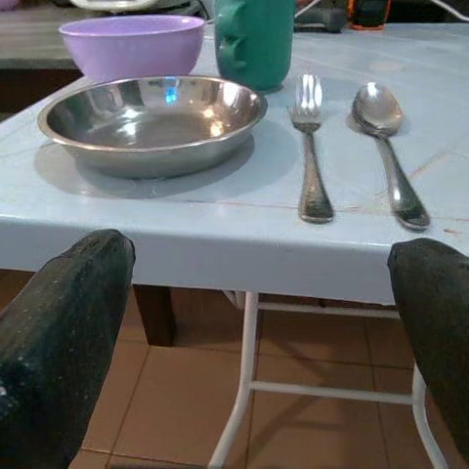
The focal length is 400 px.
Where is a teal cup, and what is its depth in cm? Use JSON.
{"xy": [252, 28], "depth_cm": 35.3}
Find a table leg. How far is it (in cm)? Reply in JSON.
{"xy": [152, 298], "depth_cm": 91.5}
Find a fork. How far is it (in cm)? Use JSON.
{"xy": [316, 207], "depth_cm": 22.4}
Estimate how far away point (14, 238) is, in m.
0.23
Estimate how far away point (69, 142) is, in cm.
23.5
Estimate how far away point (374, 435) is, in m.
0.83
